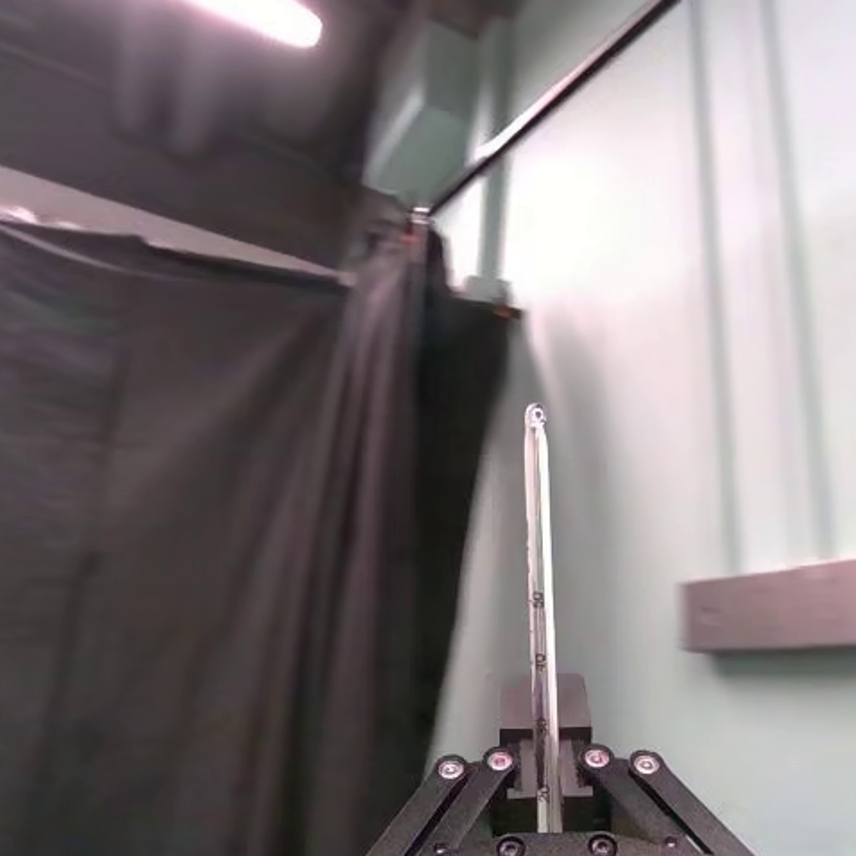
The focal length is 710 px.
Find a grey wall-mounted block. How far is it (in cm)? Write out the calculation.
Location: (833, 604)
Edges: (790, 568), (793, 649)
Size in pixels = √((793 - 790)² + (649 - 568)²) = 81 px
True size ≈ 8.5 cm
Depth = focal length · true size / size in pixels = 710 · 8.5 / 81 = 74.5 cm
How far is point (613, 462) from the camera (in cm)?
113.3
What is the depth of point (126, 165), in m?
2.732
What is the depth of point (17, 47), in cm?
260.4
